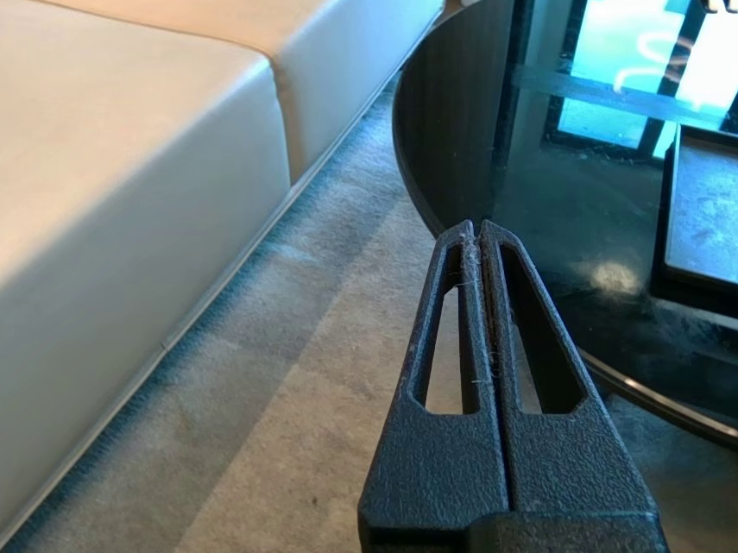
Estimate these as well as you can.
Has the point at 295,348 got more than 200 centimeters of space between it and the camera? No
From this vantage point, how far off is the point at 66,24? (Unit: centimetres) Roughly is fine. 92 centimeters
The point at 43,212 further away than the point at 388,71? No
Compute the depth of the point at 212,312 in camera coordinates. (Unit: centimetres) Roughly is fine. 106 centimeters
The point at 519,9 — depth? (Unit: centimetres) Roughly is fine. 87 centimeters
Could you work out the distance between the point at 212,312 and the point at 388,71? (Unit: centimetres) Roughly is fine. 69 centimeters
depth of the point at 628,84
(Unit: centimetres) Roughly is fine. 72 centimeters
